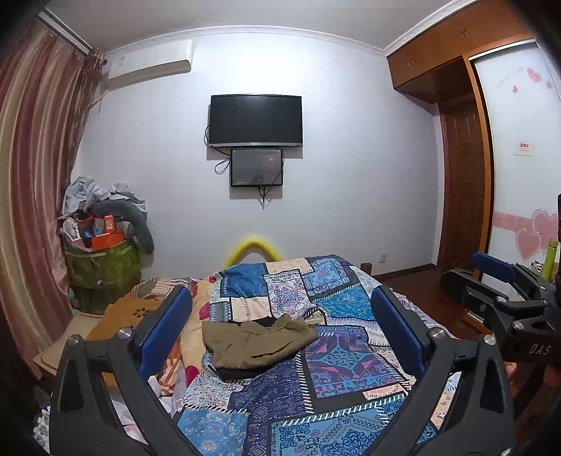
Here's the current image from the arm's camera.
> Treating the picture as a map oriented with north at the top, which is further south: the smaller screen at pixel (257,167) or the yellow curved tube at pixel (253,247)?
the yellow curved tube
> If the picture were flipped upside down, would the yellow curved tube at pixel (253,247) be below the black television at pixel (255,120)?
no
